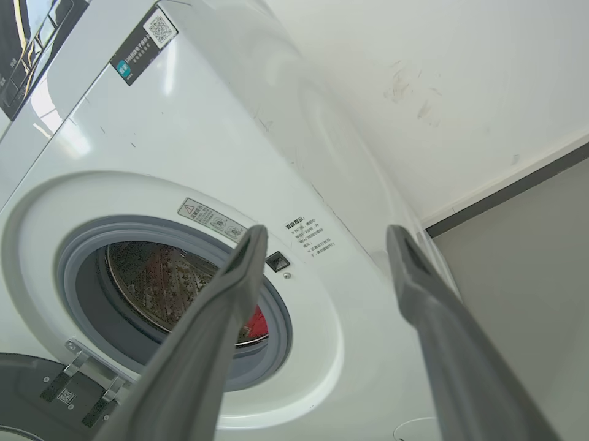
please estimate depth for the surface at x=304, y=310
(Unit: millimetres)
396 mm
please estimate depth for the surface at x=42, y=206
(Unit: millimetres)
376 mm
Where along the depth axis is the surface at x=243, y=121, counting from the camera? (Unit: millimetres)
265 mm
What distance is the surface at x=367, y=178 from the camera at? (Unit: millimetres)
528 mm
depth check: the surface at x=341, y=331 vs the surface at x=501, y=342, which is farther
The surface at x=501, y=342
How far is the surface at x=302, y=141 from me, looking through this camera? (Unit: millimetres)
340 mm
